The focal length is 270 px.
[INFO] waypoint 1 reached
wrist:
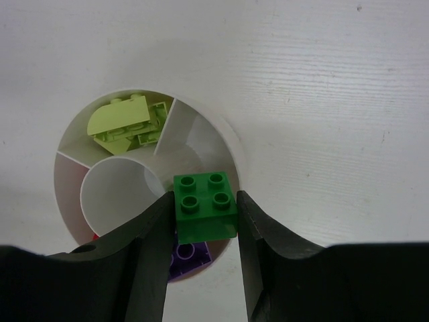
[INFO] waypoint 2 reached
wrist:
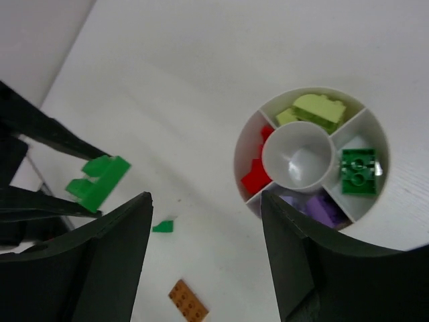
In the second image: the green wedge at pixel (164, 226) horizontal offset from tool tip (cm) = left by 7.6
